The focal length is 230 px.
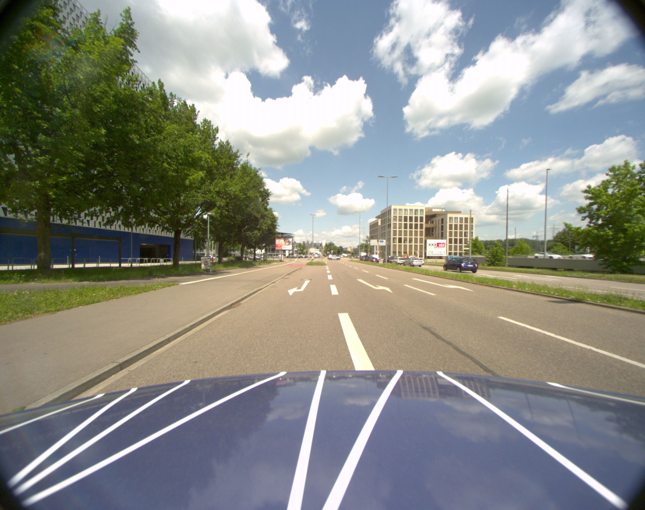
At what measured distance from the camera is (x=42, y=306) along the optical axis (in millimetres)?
5641

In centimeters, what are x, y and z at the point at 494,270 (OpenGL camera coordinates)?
(2098, -154, -2787)

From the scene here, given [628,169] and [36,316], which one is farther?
[628,169]

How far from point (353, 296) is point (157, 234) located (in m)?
41.1

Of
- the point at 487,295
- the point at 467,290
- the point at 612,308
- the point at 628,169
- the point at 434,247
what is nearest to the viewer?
the point at 612,308

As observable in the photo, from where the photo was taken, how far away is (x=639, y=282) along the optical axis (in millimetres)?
15178

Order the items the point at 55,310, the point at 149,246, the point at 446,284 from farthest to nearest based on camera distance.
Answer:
the point at 149,246
the point at 446,284
the point at 55,310

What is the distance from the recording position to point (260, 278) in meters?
15.6

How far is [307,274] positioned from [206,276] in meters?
8.01

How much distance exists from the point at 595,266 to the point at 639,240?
863 cm

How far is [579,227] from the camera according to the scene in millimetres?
21531

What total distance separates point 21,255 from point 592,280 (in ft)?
156

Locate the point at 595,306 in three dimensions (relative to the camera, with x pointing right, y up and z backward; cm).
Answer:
(772, -139, -644)

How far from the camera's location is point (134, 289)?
8.40 meters

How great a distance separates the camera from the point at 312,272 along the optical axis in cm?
2189

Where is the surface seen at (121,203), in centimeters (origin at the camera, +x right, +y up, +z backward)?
(-1286, 341, -1443)

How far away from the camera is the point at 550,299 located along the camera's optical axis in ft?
25.1

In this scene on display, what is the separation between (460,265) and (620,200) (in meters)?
13.6

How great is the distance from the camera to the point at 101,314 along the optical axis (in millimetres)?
5833

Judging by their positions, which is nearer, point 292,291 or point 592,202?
point 292,291

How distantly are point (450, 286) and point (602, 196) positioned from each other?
76.3ft

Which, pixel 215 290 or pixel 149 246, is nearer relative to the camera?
pixel 215 290

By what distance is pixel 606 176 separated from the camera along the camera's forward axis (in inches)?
840
